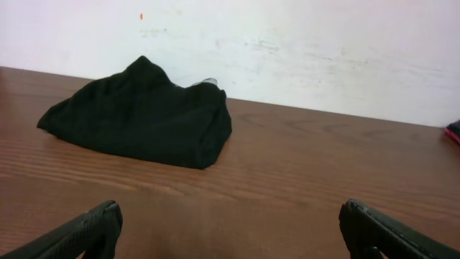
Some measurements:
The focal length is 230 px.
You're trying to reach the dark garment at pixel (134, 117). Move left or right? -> Hmm, left.
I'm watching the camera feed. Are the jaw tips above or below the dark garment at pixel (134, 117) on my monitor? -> The jaw tips appear below the dark garment at pixel (134, 117) in the 2D image.
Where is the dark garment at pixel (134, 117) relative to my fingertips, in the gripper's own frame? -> Move the gripper 172 millimeters left, 91 millimeters down and 311 millimeters forward.
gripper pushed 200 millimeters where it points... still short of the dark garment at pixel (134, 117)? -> yep
